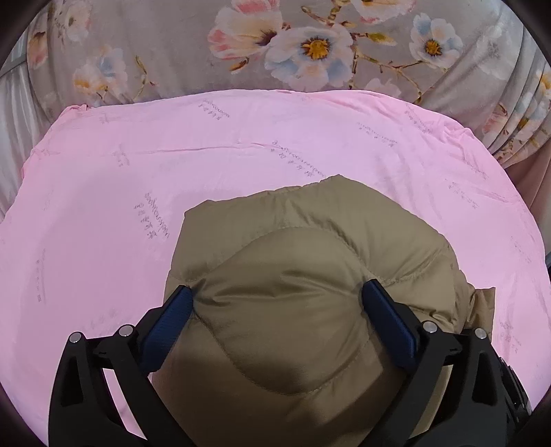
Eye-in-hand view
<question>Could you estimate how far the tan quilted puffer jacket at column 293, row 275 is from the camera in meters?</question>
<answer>0.099</answer>
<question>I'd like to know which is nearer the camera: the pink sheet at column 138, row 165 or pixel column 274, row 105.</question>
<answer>pink sheet at column 138, row 165</answer>
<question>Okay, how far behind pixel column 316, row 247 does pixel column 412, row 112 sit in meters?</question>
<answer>0.316</answer>
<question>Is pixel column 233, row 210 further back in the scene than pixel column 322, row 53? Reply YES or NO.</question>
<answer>NO</answer>
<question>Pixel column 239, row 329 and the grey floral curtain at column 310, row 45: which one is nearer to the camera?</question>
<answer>pixel column 239, row 329</answer>
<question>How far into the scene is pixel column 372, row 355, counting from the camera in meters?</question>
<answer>0.077</answer>
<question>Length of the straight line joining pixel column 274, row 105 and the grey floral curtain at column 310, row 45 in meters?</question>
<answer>0.187</answer>
